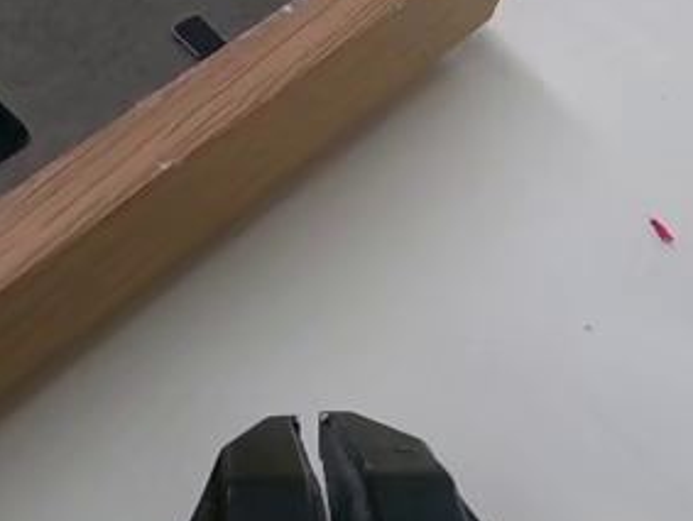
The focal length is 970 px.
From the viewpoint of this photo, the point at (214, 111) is 0.12 meters away.
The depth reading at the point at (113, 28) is 0.14 meters.
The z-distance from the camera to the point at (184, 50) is 0.13 meters.
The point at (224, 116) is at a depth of 0.12 meters.
